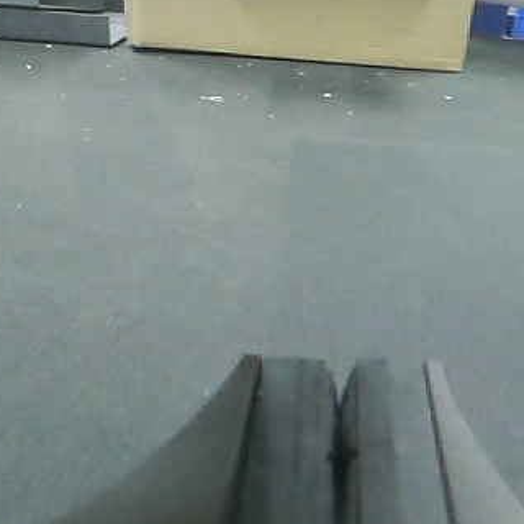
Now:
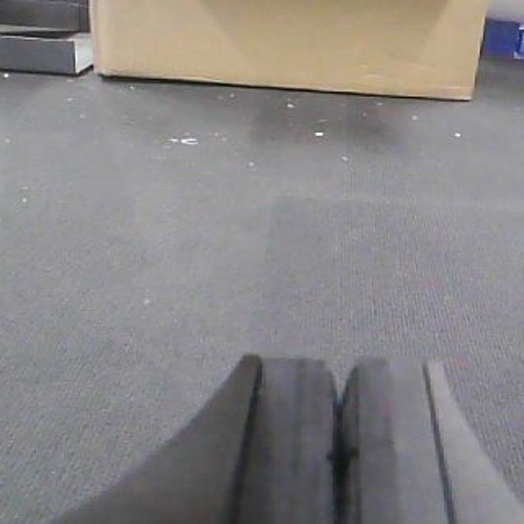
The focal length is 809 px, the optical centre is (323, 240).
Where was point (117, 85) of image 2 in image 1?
[147, 56]
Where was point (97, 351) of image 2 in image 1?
[166, 236]
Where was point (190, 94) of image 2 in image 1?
[213, 63]
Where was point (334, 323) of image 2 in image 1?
[347, 224]
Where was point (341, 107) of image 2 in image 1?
[346, 75]
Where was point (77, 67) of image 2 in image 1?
[112, 40]
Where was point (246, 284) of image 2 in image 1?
[275, 198]
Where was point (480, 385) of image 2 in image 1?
[460, 263]
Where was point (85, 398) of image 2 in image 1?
[164, 263]
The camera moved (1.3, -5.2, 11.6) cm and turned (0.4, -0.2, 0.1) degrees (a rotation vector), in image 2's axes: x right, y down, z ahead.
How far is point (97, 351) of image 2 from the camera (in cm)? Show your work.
Same point in image 1: (166, 236)
Lens distortion: small
With the camera's turn undone = (166, 236) rotated by (-0.4, 0.2, -0.1) degrees = (169, 242)
Shift in y = 242 - 351 = -109 px
Pixels from centre = 242 - 240 = 2 px
Depth = (focal length · move down - pixels from centre · move ahead) / shift = (809 · (-5.2) - 2 · 11.6) / (-109) = (-4206.8 - 23.2) / (-109) = -4230 / (-109) = 38.8 cm
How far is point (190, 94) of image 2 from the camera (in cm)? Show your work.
Same point in image 1: (213, 63)
Lens distortion: small
With the camera's turn undone = (213, 63) rotated by (-0.4, 0.2, -0.1) degrees = (216, 69)
Shift in x = 216 - 190 = 26 px
Pixels from centre = 216 - 323 = -107 px
Depth = (focal length · move right - pixels from centre · move ahead) / shift = (809 · 1.3 - (-107) · 11.6) / 26 = (1051.7 - (-1241.2)) / 26 = 2292.9 / 26 = 88.2 cm
